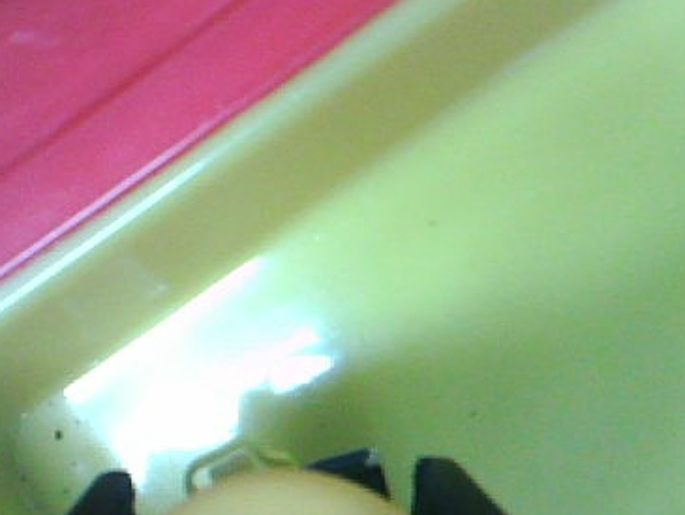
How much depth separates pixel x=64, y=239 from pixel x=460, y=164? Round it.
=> 1 inch
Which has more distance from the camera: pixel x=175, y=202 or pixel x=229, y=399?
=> pixel x=229, y=399
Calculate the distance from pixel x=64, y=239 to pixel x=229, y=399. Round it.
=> 2 inches
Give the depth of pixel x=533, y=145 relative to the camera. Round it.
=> 7 inches
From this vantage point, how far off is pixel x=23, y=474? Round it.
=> 6 inches
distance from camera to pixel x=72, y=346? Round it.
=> 6 inches
